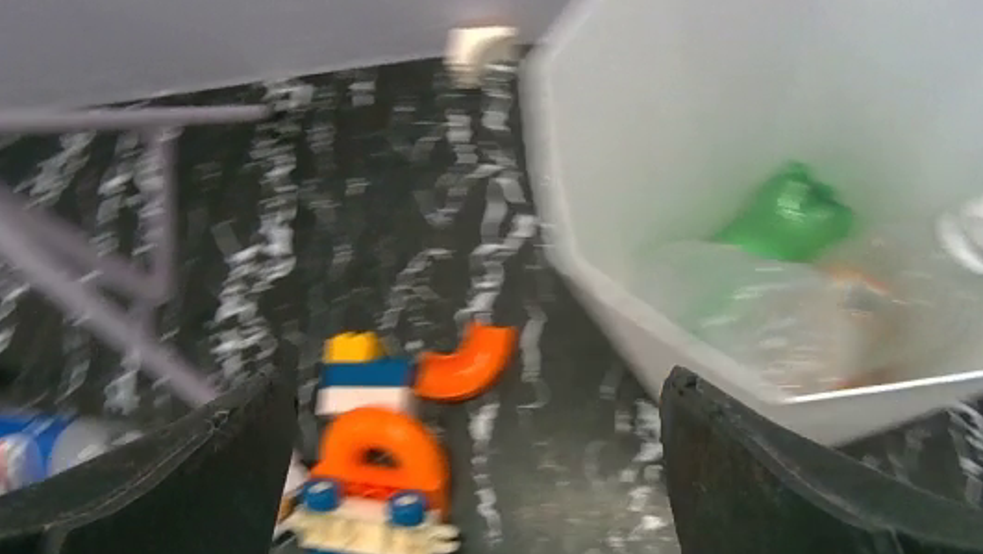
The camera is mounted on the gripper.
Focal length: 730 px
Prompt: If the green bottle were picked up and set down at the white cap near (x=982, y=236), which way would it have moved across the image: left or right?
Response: right

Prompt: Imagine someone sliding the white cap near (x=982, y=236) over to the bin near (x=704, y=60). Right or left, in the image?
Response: left

